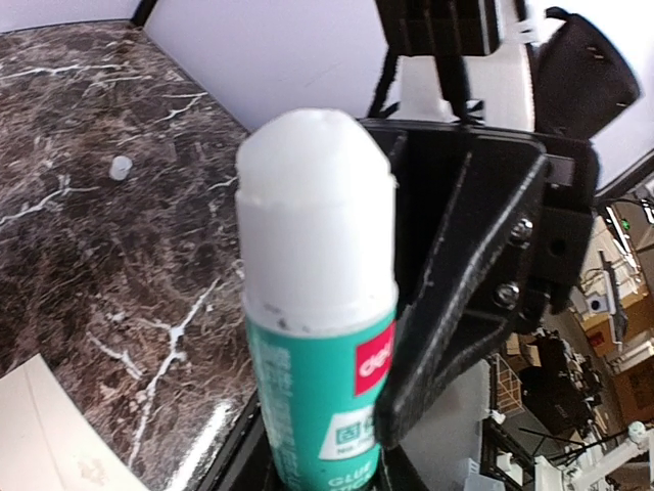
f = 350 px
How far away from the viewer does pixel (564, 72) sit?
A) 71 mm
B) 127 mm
B) 127 mm
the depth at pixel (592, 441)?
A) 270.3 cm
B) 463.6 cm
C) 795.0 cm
A) 270.3 cm
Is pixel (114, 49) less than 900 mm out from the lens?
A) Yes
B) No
A) Yes
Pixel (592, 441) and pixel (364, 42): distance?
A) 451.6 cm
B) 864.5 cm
A) 451.6 cm
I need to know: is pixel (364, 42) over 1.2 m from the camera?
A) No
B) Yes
A) No
